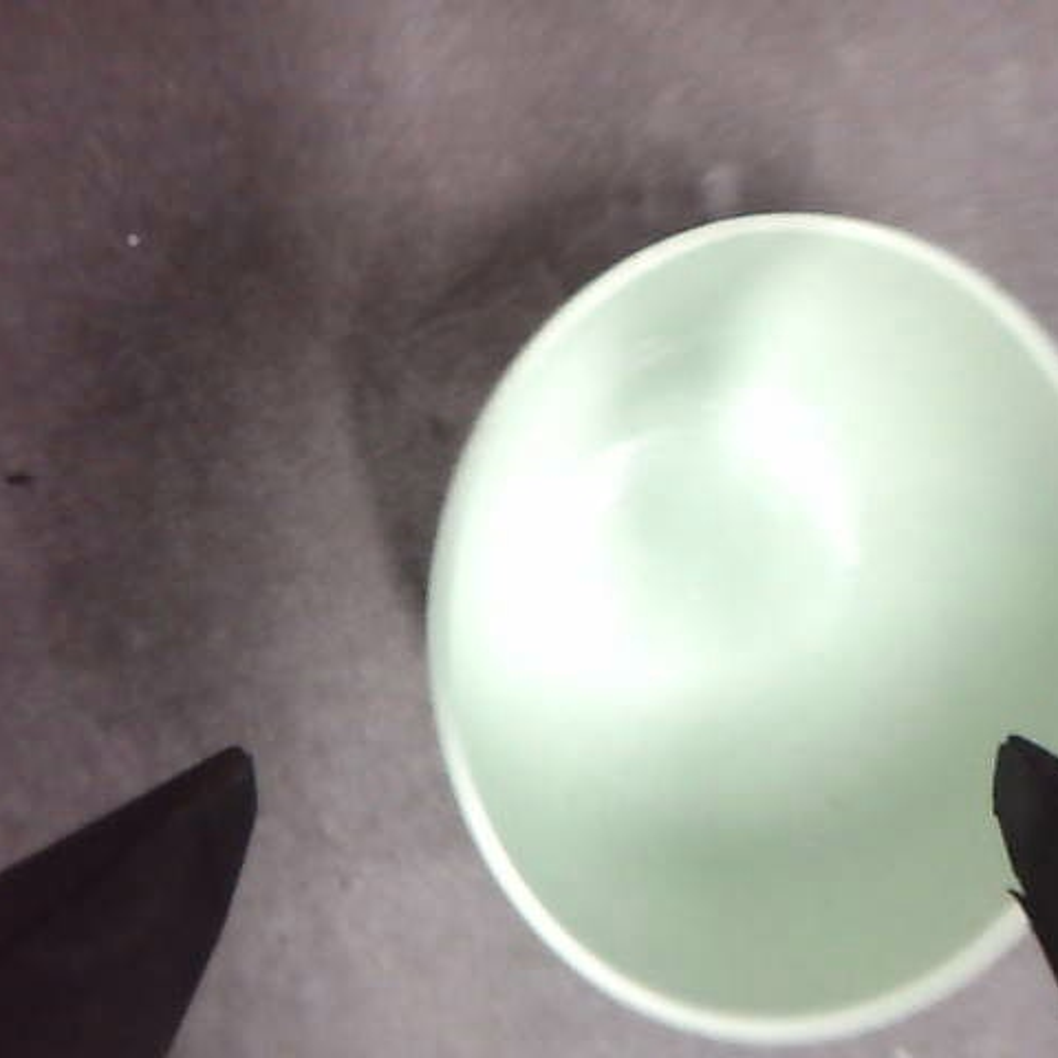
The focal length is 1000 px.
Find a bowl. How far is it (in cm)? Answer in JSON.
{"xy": [787, 616], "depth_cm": 22.5}
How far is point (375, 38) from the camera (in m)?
0.199
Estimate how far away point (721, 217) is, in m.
0.225
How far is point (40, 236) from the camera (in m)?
0.179
